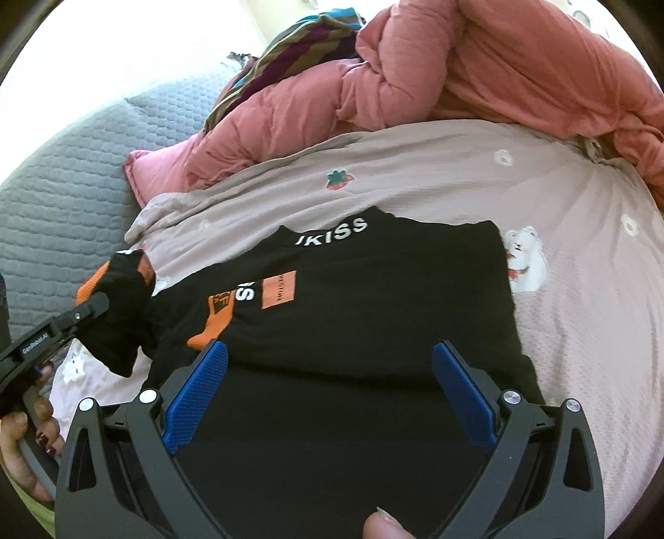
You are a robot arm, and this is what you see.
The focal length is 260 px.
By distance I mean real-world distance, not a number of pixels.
[INFO] the spot at pixel (472, 346)–the spot at pixel (257, 76) distance: 69 centimeters
[INFO] the spot at pixel (415, 166)–the spot at pixel (303, 197) distance: 19 centimeters
[INFO] the spot at pixel (255, 140)–the spot at pixel (450, 185) distance: 42 centimeters
